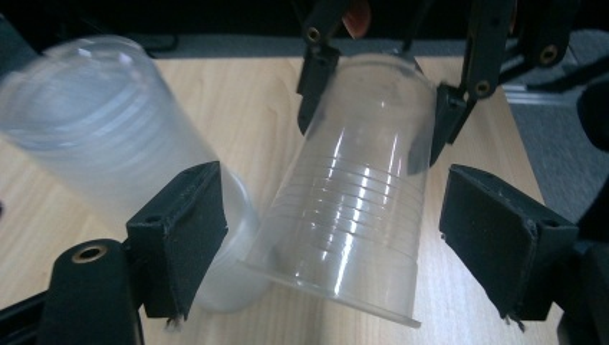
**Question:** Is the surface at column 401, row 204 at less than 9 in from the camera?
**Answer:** Yep

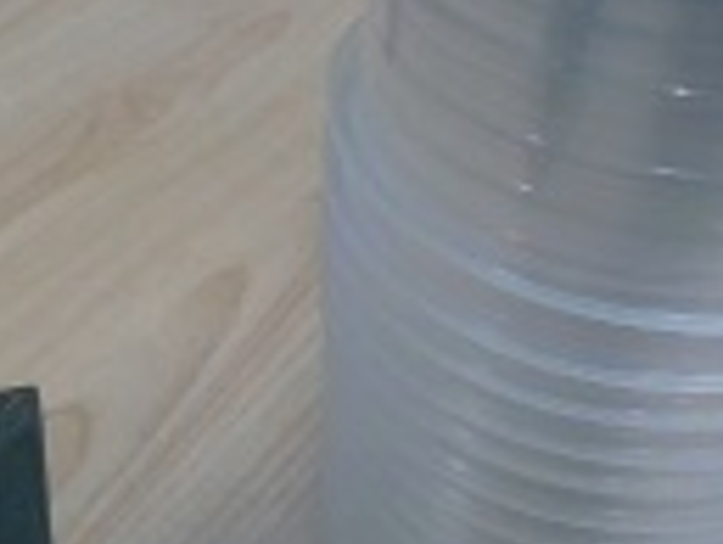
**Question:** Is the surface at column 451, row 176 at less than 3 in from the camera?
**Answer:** Nope

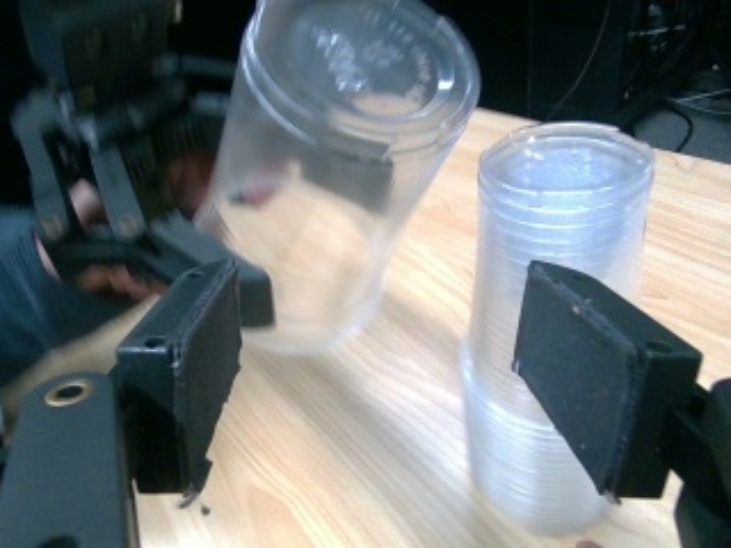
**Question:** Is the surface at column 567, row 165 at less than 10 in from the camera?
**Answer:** Yep

